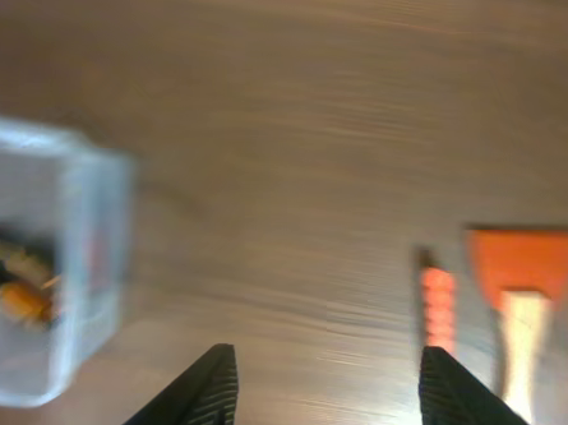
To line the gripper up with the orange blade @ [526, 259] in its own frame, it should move 7.0 inches to the right and 4.6 inches down.
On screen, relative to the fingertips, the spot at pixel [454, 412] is lower.
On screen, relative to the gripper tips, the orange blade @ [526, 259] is higher.
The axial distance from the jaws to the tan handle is 8.7 inches.
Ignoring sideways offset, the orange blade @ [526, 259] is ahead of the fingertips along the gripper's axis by 9.5 inches.
